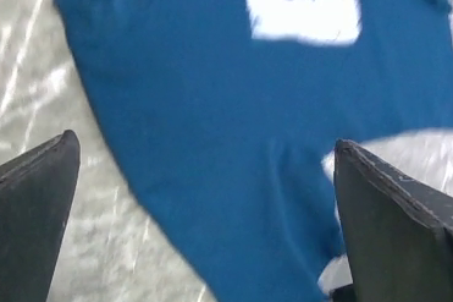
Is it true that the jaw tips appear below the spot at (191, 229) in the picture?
Nope.
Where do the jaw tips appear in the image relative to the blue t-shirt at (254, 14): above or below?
Below.
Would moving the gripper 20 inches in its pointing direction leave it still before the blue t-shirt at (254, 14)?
Nope.
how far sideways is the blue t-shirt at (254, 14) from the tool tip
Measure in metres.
right 0.031
